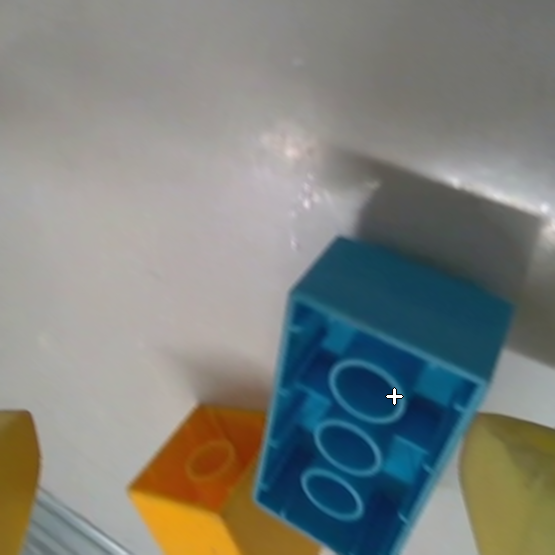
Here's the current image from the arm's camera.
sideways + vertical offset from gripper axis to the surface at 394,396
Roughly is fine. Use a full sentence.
To aim the arm at the surface at 394,396, jog it 2 centimeters to the right and 1 centimeter up.
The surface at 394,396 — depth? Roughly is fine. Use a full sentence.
In this image, the depth of the surface at 394,396 is roughly 9 centimeters.
